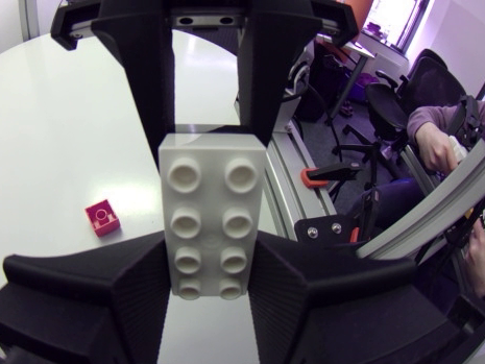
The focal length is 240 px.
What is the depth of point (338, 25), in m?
0.098
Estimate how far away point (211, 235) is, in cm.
8.1
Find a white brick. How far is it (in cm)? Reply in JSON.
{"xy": [210, 225], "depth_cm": 8.1}
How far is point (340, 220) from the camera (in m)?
0.263
